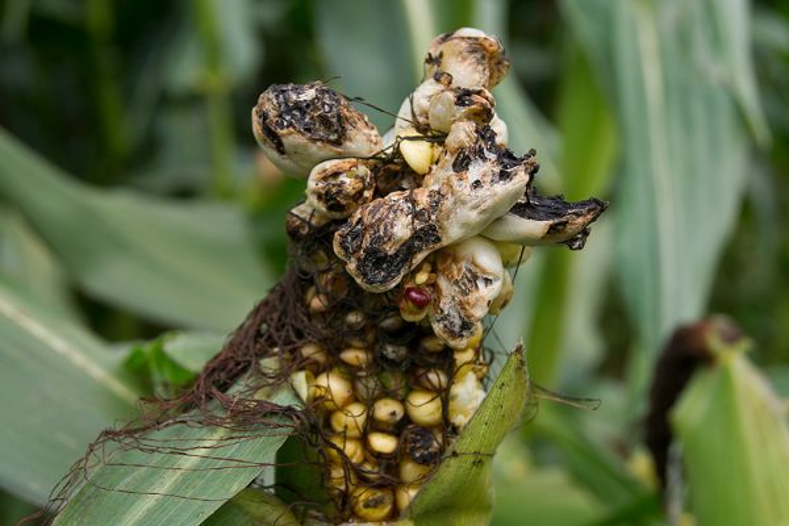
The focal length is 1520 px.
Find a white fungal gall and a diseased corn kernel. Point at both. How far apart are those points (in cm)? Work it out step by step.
White fungal gall: pixel (431, 211), depth ≈ 38.0 cm
Diseased corn kernel: pixel (464, 400), depth ≈ 41.2 cm
Offset in the image plane ≈ 5.1 cm
Depth offset = 41.2 - 38.0 = 3.2 cm
Distance = √(offset in the image plane² + depth offset²) = √(5.1² + 3.2²) = 6.0 cm
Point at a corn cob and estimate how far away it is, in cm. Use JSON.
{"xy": [403, 264], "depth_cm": 38.2}
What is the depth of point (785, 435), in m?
0.568
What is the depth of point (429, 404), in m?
0.410
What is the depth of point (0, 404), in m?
0.539
